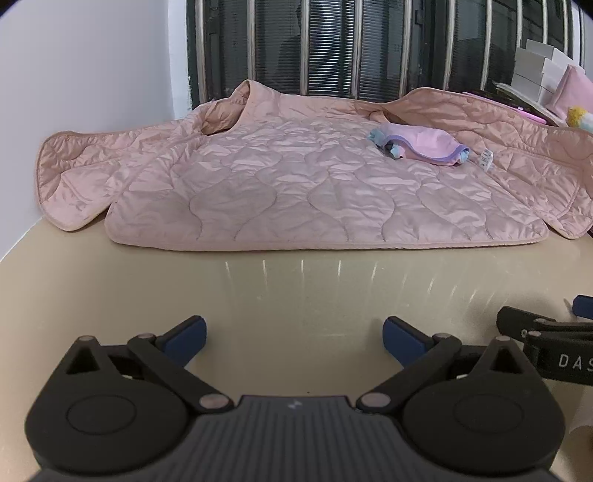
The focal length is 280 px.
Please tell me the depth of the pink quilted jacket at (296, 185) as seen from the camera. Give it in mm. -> ~295 mm
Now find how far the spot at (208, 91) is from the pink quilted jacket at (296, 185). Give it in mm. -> ~559 mm
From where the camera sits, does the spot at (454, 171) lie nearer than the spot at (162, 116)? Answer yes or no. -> yes
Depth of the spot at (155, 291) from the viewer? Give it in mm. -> ~181 mm
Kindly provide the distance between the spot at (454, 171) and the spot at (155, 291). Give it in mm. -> ~413 mm
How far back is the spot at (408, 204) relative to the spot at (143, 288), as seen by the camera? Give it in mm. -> ~86 mm
